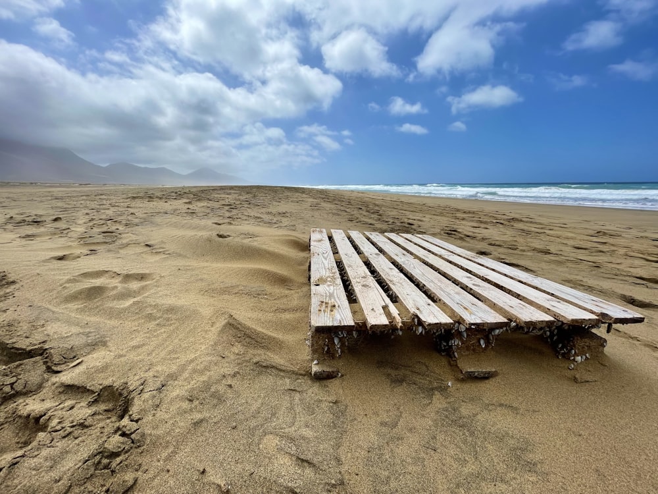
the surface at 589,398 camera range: 113.5 centimeters.
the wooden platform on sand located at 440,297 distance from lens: 138.4 centimeters.
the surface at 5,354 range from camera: 118.9 centimeters.
